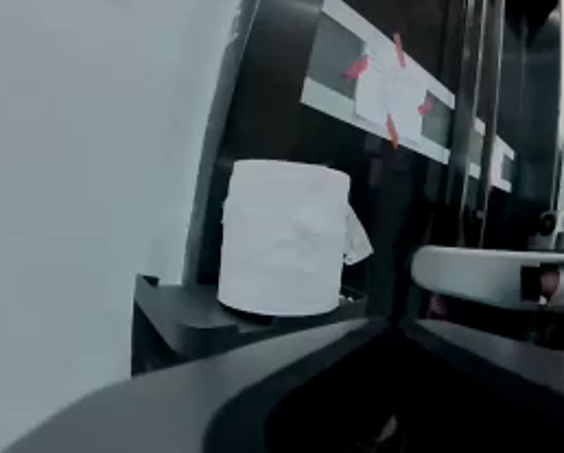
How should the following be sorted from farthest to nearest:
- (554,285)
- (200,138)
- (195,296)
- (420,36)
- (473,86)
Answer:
1. (473,86)
2. (420,36)
3. (200,138)
4. (195,296)
5. (554,285)

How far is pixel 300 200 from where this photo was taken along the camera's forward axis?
0.220m

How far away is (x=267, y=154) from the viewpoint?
30.6 cm

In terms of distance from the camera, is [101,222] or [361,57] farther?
[361,57]

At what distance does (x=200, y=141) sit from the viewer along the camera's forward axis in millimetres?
296

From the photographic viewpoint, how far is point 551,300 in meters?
0.132

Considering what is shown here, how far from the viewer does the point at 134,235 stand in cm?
28.4

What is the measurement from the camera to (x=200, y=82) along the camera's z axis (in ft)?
0.943

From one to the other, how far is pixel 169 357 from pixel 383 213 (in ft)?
2.227

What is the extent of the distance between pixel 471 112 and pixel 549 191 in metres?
0.970

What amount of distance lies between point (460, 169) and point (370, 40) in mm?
538

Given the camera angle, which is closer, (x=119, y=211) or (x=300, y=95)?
(x=119, y=211)

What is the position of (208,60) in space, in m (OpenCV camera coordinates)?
(-0.073, -0.146, 0.286)

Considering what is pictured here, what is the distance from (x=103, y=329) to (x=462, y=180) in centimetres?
100.7

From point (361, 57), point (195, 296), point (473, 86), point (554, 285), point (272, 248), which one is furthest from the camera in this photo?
point (473, 86)

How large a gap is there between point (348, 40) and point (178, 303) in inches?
24.91

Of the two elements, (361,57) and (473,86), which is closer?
(361,57)

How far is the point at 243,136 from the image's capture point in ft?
0.949

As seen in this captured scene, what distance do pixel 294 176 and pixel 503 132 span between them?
1.574 meters

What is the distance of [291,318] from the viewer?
0.232 m

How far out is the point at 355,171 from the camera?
732mm

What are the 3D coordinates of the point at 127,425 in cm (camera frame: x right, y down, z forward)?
(-2.9, 3.6, 5.8)

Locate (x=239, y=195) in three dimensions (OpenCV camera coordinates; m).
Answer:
(-0.029, -0.020, 0.232)
